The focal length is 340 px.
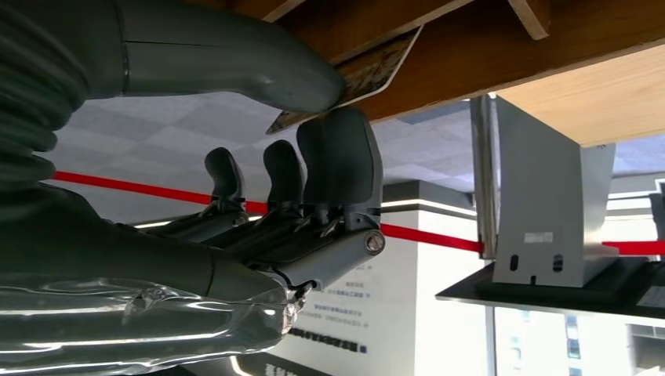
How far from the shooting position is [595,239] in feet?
2.767

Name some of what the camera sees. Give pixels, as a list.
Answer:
- card (356, 78)
